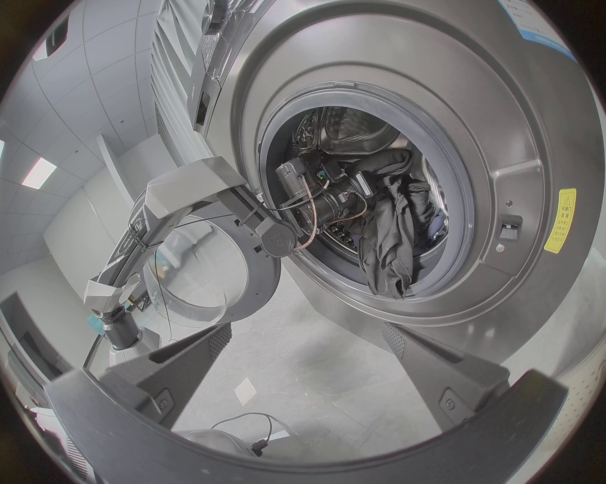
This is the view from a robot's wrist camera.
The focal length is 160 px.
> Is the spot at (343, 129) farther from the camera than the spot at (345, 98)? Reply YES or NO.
YES
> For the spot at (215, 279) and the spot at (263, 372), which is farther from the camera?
That's the spot at (263, 372).
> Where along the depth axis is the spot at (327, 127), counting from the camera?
Maybe 431 mm.
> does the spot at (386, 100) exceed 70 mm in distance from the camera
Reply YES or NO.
YES
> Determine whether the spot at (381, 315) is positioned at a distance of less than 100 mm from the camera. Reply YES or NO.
NO
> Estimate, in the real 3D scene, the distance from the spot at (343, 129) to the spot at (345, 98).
364 mm or so.
